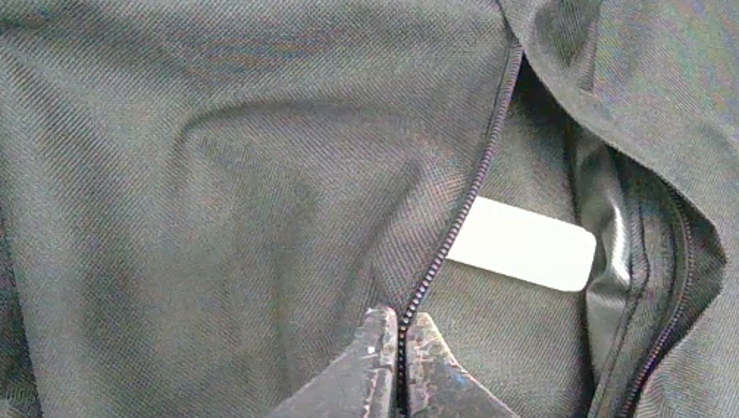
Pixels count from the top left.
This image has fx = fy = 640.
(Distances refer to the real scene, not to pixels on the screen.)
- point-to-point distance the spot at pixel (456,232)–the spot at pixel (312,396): 11 cm
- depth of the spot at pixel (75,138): 20 cm
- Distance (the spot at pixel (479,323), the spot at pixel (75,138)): 14 cm
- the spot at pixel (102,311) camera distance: 20 cm
